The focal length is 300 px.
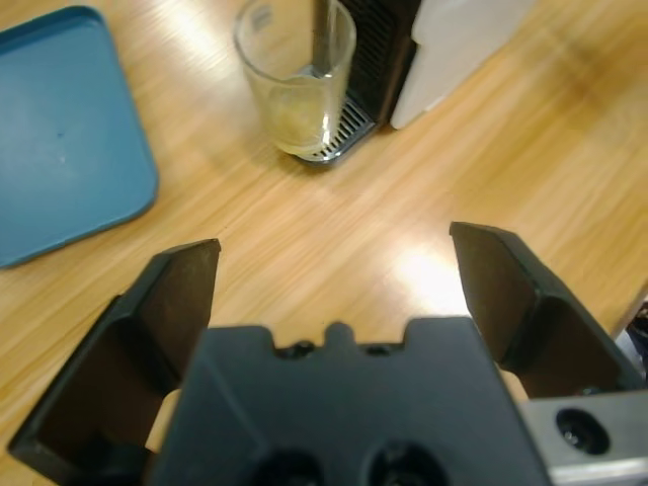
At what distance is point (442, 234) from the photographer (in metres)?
0.270

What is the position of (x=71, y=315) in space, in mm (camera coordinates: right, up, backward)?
(-207, -42, -238)

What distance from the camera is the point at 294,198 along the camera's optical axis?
10.53 inches

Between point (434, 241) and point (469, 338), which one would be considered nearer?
point (469, 338)

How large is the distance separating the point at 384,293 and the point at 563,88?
291mm

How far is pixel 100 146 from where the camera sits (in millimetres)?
264

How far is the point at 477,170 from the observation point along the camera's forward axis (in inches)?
11.20

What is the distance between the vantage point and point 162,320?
0.081m

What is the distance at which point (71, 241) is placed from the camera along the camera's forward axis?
0.244 m

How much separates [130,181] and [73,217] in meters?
0.054

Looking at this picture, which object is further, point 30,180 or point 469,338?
point 30,180

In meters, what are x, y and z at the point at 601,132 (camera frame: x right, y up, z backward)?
(0.278, 0.134, -0.302)

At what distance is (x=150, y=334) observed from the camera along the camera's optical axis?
0.249 feet

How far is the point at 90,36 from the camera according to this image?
0.928ft

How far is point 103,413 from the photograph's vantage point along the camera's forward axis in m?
0.065

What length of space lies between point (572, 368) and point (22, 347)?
0.343m

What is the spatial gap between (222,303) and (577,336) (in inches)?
9.13

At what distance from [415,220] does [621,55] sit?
0.327 metres

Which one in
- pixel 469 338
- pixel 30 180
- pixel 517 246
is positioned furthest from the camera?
pixel 30 180

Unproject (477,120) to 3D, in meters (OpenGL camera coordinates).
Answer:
(0.144, 0.139, -0.294)

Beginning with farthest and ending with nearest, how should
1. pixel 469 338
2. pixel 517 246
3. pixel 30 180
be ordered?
1. pixel 30 180
2. pixel 517 246
3. pixel 469 338

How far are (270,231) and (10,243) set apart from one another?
217mm

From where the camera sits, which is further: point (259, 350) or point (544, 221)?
point (544, 221)
